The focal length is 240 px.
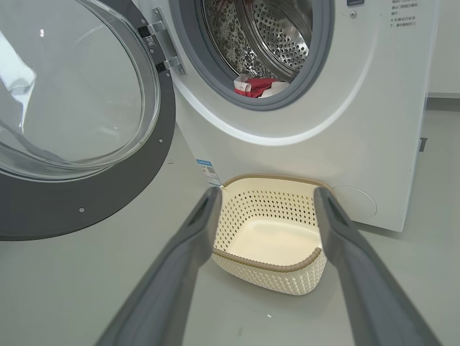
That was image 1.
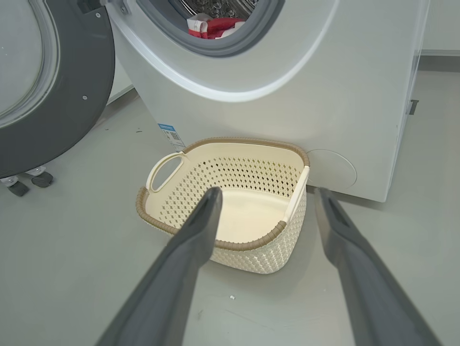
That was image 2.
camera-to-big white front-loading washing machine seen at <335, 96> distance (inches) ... 11.0
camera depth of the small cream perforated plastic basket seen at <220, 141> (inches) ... 18.1
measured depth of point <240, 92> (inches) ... 15.3
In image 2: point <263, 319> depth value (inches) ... 12.6
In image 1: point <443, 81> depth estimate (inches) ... 24.6
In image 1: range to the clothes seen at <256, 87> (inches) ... 18.7
